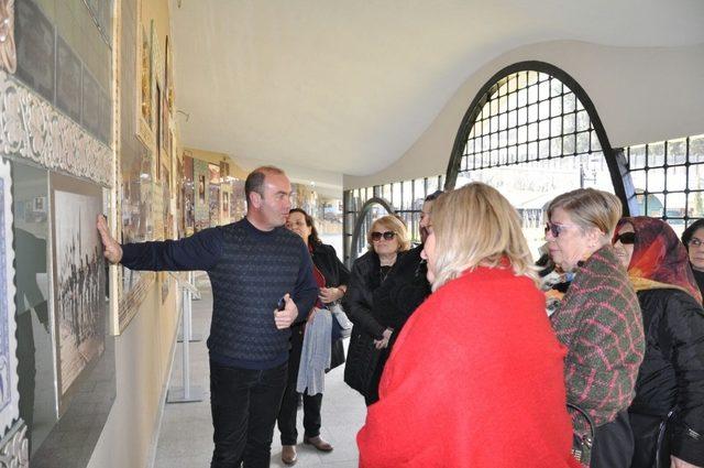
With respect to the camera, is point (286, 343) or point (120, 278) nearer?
point (120, 278)

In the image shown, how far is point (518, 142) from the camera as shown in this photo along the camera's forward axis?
710 cm

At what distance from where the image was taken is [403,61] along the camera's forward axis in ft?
23.7

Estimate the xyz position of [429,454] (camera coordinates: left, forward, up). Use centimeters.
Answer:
(-16, 106, -46)

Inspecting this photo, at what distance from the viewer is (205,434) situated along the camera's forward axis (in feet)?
12.7

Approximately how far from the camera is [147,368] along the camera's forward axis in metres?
3.01

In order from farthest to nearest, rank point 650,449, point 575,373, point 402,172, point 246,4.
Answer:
point 402,172, point 246,4, point 650,449, point 575,373

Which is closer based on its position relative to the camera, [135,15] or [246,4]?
[135,15]

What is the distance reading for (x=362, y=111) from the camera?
30.3 feet

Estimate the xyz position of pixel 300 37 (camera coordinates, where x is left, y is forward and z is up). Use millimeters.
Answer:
(709, 7094, 2715)

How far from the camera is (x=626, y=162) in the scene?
5355mm

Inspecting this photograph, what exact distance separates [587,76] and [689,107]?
4.45ft

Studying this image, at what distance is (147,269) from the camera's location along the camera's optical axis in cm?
189

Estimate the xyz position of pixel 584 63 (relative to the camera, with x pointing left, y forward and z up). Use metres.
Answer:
(-2.56, 5.63, 1.88)

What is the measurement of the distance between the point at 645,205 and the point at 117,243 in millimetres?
5238

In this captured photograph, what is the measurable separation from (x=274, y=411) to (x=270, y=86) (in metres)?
7.45

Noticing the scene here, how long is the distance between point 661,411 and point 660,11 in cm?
372

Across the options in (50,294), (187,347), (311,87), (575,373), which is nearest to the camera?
(50,294)

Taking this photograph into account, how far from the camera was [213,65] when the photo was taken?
851 centimetres

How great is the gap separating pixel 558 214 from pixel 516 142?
226 inches

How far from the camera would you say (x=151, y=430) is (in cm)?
328

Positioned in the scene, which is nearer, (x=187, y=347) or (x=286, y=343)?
(x=286, y=343)

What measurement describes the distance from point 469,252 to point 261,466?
182 centimetres
